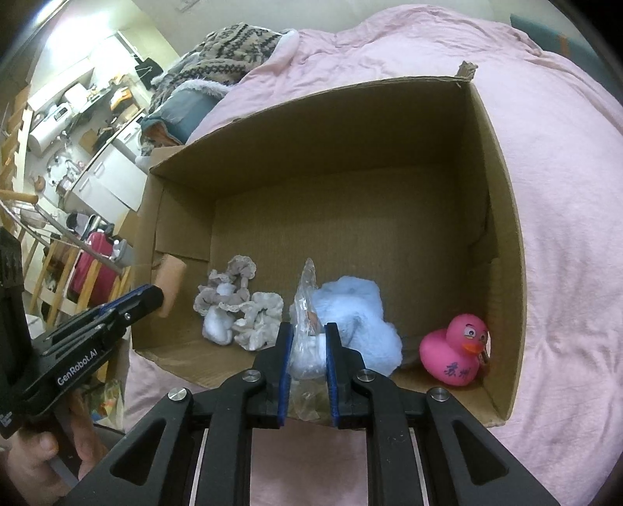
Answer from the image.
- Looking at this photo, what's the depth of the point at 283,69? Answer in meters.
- Looks like 0.650 meters.
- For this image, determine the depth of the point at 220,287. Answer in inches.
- It's about 9.3 inches away.
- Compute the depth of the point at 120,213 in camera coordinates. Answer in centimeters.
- Roughly 183.7 centimeters from the viewpoint.
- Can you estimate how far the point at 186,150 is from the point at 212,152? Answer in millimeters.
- About 24 millimeters, straight-line.
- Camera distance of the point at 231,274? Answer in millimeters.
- The camera is 243 millimeters from the point at 231,274.
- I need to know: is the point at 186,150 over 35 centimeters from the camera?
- nope
